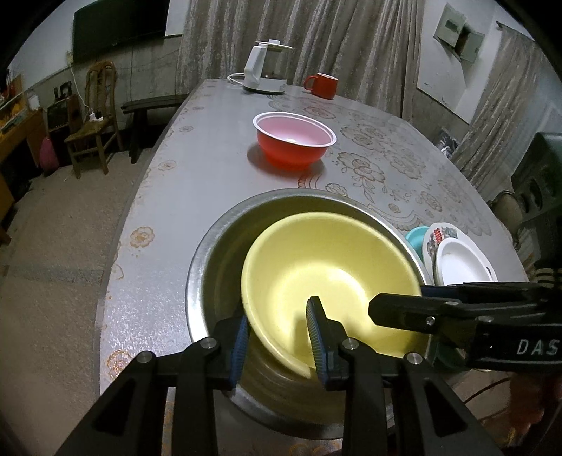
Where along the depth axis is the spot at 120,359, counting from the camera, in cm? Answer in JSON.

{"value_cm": 11.3}

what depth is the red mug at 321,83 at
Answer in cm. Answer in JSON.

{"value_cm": 59.1}

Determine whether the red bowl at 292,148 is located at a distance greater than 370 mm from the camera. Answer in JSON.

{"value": false}

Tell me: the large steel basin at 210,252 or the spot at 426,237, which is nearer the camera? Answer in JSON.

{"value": "large steel basin at 210,252"}

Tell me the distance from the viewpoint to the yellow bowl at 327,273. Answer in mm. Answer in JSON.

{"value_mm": 159}

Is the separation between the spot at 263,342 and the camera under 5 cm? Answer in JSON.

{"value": false}

